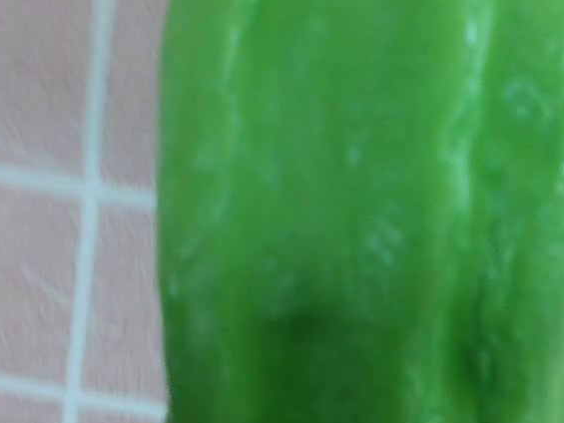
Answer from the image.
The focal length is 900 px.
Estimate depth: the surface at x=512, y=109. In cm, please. Roughly 6.9 centimetres from the viewpoint.
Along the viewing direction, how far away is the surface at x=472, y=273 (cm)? I'd estimate 6.9 centimetres.
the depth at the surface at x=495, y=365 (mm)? 69 millimetres, roughly.
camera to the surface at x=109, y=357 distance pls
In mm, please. That's 166 millimetres.
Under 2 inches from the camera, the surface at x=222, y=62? No
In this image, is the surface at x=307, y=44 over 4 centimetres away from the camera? Yes
